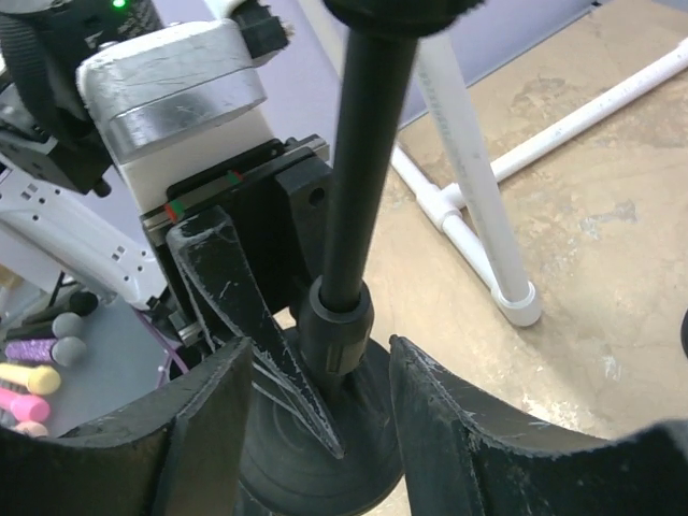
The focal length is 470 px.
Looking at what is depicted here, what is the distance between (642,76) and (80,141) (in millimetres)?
605

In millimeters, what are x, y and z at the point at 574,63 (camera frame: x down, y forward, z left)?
(-273, 669, -324)

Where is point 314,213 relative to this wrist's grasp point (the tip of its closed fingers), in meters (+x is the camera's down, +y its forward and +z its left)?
(-0.045, 0.033, 0.003)

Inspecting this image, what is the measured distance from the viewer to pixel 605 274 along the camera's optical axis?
0.466m

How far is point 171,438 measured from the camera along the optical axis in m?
0.070

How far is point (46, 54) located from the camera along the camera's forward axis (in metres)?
0.170

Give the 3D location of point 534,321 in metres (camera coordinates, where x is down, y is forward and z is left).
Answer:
(0.062, 0.460, -0.185)

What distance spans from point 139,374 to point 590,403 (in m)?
0.607

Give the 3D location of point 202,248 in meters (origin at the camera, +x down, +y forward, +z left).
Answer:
(-0.003, 0.158, 0.049)

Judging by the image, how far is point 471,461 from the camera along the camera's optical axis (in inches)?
2.58

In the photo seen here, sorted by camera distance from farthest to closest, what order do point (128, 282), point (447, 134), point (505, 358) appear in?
1. point (128, 282)
2. point (505, 358)
3. point (447, 134)

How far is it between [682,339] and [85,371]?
0.822 meters

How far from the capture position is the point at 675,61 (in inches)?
21.82

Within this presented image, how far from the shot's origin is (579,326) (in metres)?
0.447

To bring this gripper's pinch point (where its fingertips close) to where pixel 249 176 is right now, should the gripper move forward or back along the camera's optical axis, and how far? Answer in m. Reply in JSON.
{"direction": "forward", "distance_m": 0.025}

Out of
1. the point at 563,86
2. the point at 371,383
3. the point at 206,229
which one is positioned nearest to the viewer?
the point at 206,229

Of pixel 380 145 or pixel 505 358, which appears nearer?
pixel 380 145

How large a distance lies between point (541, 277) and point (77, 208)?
19.63 inches

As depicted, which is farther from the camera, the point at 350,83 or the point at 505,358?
the point at 505,358

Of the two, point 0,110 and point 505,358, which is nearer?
point 0,110

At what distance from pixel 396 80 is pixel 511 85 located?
0.713 metres

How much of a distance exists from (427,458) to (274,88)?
2.410ft

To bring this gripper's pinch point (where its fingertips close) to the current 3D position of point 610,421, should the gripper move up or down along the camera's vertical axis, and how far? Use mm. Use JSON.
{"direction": "down", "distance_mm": 107}

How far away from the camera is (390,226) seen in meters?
0.648

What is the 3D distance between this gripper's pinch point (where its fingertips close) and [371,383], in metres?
0.087

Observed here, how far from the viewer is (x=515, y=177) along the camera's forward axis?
59.3 centimetres

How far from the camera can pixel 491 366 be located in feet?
1.527
